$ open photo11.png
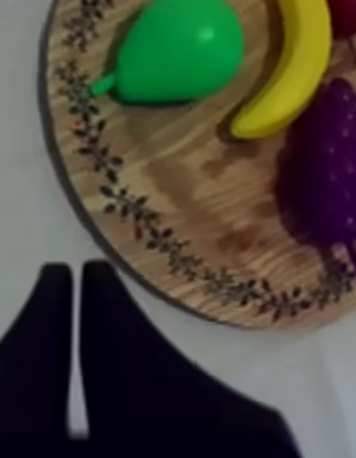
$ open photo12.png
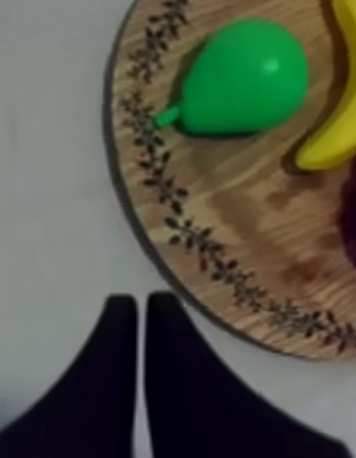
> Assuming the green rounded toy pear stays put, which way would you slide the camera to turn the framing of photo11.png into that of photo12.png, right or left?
left
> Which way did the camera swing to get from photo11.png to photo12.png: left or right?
left
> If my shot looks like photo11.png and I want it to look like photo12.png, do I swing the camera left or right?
left
